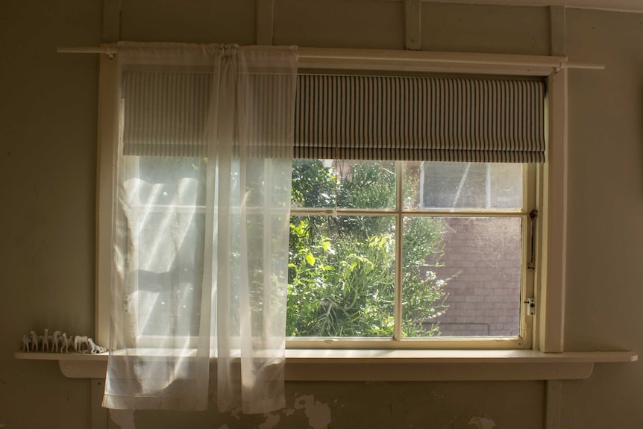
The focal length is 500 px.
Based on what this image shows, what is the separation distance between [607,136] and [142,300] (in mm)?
2365

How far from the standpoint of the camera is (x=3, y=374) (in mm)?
2332

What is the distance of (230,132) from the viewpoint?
223 centimetres

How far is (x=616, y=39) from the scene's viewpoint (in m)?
2.49

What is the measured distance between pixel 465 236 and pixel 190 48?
159cm

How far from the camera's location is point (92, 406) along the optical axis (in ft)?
7.64

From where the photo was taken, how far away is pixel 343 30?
7.83ft

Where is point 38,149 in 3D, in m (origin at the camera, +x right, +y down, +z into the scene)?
(-1.33, -0.30, 2.34)

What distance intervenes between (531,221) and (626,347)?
77cm

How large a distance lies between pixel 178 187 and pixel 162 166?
12 centimetres

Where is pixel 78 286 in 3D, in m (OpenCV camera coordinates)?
(-1.14, 0.34, 2.33)

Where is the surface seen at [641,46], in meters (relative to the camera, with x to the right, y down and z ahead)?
(1.60, -0.84, 2.50)

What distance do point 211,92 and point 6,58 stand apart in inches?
39.1

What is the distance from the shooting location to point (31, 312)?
2326mm

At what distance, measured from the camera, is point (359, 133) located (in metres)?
2.35

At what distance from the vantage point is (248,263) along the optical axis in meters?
2.24

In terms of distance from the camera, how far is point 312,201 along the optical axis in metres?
2.46

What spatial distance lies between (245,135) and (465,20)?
1214mm
